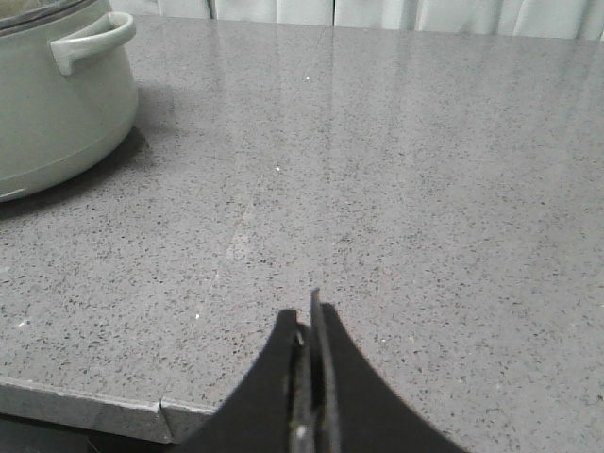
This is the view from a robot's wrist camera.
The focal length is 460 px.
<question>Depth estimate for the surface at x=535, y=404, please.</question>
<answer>around 0.248m</answer>
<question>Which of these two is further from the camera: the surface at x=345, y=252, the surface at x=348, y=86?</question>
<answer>the surface at x=348, y=86</answer>
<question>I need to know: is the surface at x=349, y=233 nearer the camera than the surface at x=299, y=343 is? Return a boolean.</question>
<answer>false</answer>
